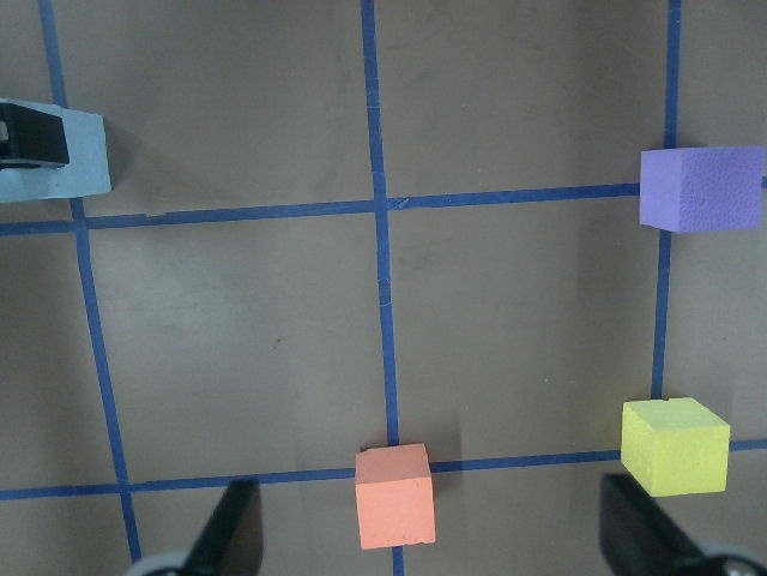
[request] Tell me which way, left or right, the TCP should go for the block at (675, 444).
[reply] right
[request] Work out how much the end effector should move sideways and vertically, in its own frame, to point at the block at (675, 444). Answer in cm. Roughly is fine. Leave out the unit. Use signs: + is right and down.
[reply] [21, 10]
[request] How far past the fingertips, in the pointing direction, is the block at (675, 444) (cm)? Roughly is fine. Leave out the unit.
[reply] 27
